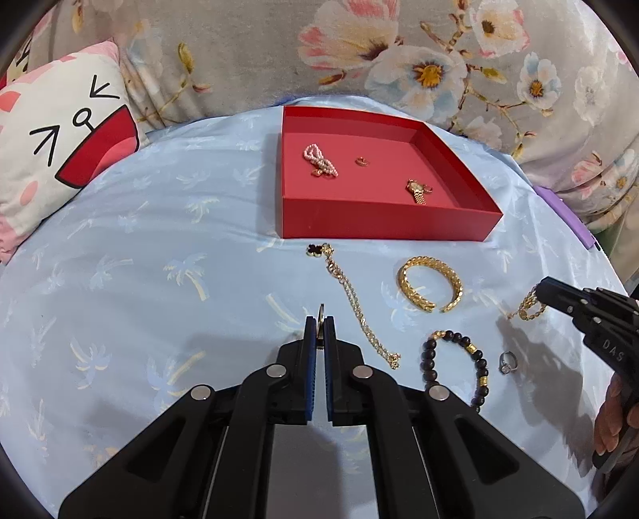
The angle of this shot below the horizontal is 46 degrees.
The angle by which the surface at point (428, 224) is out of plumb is 4 degrees.
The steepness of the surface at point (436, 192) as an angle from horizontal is 9 degrees.
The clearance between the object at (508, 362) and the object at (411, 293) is 2.4 inches.
